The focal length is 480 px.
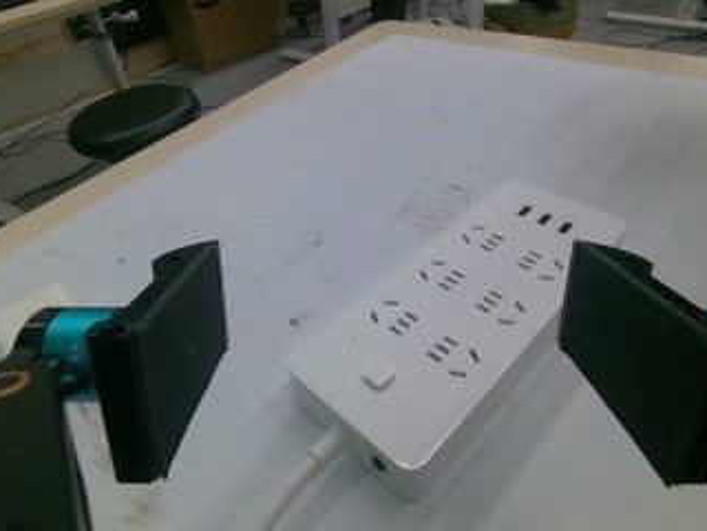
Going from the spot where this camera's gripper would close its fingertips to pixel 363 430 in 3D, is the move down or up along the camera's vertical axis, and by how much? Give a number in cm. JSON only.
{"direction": "down", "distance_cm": 6.5}

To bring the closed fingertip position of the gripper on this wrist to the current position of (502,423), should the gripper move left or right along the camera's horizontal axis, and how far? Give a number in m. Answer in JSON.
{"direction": "right", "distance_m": 0.066}

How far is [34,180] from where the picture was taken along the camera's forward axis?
1776mm

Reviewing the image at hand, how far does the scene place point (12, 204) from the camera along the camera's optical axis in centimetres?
164.6

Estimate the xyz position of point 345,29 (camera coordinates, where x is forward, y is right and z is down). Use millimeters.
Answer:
(2474, -41, -1219)

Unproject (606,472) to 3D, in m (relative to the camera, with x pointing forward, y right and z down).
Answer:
(0.219, 0.116, 0.095)

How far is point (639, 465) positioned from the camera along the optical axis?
0.724ft

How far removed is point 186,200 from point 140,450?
371 mm

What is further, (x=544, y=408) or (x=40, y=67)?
(x=40, y=67)

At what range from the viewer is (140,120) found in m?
1.082

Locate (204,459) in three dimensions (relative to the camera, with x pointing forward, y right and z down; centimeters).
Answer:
(23.8, -7.5, 9.7)

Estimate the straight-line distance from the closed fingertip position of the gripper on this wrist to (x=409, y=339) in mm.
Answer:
138

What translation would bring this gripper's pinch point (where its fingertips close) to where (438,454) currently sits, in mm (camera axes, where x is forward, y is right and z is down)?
(92, 27, 74)

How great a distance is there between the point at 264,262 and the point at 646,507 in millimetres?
259

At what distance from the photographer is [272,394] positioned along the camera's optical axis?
26.3cm

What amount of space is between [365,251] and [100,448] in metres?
0.200

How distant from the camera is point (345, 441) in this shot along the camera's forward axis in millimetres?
226

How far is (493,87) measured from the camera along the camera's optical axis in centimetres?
53.1

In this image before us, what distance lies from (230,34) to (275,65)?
262 millimetres

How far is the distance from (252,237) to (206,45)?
2350 mm

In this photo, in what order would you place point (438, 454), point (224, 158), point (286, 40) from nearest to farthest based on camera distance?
point (438, 454) < point (224, 158) < point (286, 40)

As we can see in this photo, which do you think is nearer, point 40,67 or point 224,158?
point 224,158

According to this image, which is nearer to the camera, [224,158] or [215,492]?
[215,492]

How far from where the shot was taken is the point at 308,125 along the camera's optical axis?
0.497 meters

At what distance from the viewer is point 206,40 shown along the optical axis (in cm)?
234.5

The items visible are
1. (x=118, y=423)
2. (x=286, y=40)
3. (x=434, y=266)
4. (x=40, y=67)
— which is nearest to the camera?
(x=118, y=423)

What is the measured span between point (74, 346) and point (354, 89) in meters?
0.528
